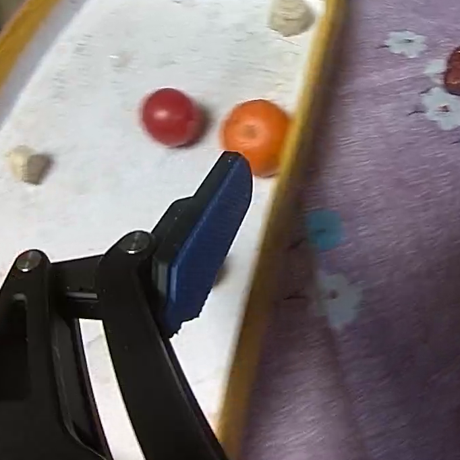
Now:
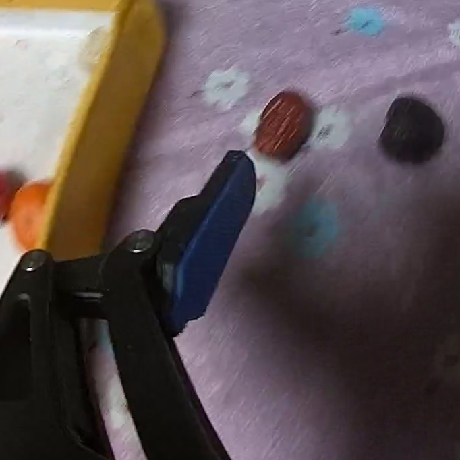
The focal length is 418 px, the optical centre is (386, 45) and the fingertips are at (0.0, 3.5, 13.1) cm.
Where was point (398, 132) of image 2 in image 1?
out of view
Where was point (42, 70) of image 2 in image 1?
[213, 25]
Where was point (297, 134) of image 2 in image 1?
out of view
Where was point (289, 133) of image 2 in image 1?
out of view
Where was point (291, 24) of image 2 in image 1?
[449, 3]
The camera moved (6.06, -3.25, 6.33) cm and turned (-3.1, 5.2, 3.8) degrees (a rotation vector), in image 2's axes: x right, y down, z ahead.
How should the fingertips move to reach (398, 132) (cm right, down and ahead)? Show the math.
Match in image 1: out of view, so can't triangulate
Depth ~ 14.7 cm
Right of the camera = (x - centre x) * depth / focal length = (398 - 386) * 14.7 / 418 = 0.4 cm
Down from the camera = (y - centre y) * depth / focal length = (132 - 45) * 14.7 / 418 = 3.1 cm
From the fingertips = (right, down, depth) - fingertips = (0.4, 3.1, 14.7) - (0.0, 3.5, 13.1) = (0.4, -0.4, 1.6) cm
Between the fingers? no
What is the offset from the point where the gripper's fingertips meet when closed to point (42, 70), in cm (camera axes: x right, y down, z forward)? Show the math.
Match in image 1: (213, 25)
Lens distortion: too large to triangulate
Depth ~ 17.2 cm
Right of the camera ~ -19.0 cm
Down from the camera ~ 1.4 cm
From the fingertips = (right, down, depth) - fingertips = (-19.0, 1.4, 17.2) - (0.0, 3.5, 13.1) = (-19.0, -2.1, 4.1) cm
Between the fingers? no
